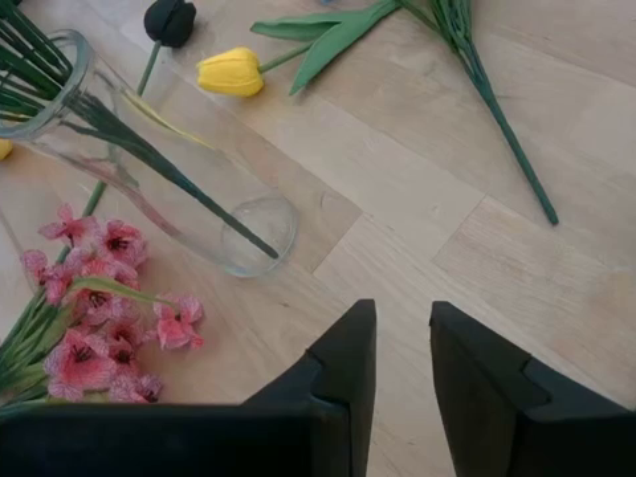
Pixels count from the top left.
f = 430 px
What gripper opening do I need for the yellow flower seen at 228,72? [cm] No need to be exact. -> around 3 cm
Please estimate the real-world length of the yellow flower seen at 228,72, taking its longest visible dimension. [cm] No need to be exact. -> around 4 cm
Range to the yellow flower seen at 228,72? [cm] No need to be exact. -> around 30 cm
